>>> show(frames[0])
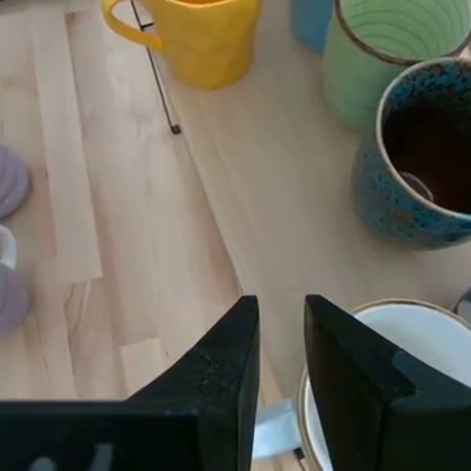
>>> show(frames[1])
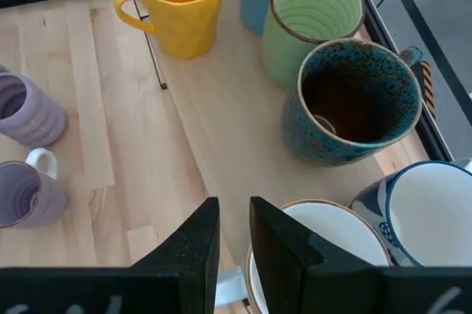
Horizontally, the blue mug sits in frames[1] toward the right.
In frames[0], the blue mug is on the right.
